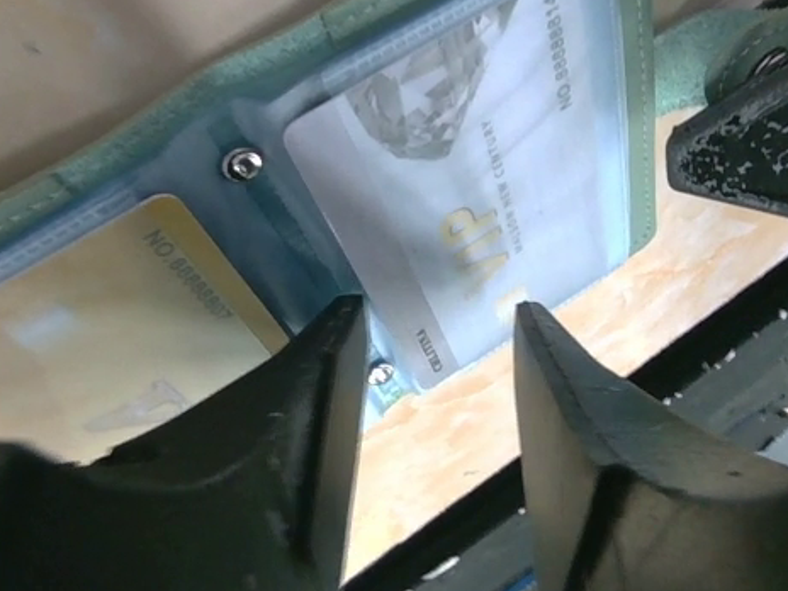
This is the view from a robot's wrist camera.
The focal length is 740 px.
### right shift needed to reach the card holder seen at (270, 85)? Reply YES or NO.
NO

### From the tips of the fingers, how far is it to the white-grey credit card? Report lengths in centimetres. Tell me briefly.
Right now, the white-grey credit card is 3.7 cm from the gripper tips.

